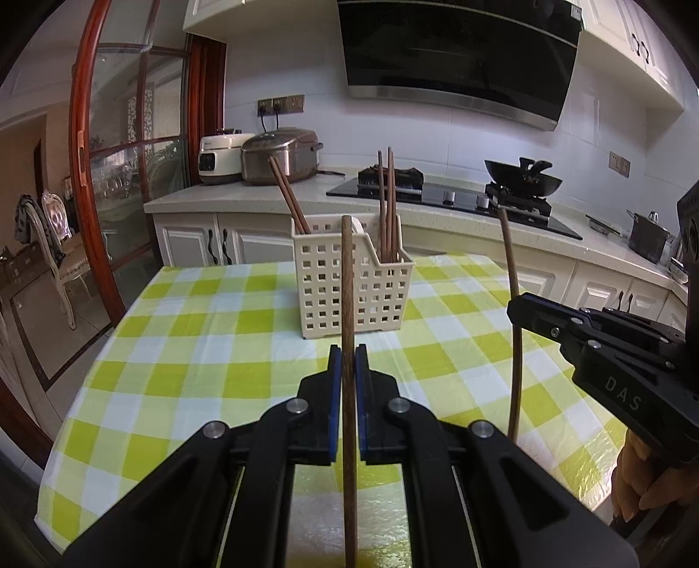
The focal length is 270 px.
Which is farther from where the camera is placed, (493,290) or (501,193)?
(501,193)

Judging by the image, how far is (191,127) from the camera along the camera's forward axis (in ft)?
3.452

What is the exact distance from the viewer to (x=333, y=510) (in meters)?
0.167

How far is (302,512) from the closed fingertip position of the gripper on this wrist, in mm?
159

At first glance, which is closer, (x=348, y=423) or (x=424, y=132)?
(x=348, y=423)

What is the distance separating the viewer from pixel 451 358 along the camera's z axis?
1.083 ft

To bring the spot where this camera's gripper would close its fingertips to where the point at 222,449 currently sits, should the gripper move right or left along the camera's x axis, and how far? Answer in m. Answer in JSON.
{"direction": "left", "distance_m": 0.034}

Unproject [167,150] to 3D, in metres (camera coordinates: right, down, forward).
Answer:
(-0.921, -0.700, 1.010)

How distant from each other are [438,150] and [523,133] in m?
0.429

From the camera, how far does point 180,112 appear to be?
990 millimetres

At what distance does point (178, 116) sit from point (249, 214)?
93.9cm

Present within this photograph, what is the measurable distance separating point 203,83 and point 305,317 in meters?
1.500

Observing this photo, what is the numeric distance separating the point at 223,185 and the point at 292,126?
45.0cm

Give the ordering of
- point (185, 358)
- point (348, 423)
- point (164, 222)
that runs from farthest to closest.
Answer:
1. point (164, 222)
2. point (185, 358)
3. point (348, 423)

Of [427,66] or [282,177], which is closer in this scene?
[282,177]

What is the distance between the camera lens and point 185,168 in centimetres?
117.2

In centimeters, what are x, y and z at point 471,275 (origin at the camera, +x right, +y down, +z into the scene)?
(26.6, -2.5, 54.0)

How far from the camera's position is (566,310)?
114 mm

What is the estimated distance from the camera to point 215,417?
23.8 cm

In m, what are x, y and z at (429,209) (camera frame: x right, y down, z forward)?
(0.204, -0.198, 0.638)

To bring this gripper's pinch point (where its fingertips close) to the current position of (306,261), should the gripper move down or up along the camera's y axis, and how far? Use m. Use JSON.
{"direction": "up", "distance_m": 0.063}

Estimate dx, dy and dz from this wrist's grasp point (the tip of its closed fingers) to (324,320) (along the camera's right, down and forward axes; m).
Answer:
(-0.030, 0.008, 0.214)

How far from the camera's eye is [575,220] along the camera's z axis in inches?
32.74

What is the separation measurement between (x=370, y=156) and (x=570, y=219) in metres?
0.929

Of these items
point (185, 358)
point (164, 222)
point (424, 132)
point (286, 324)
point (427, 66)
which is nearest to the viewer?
point (185, 358)

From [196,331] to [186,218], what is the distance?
66.3cm

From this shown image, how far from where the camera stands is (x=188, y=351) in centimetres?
31.6
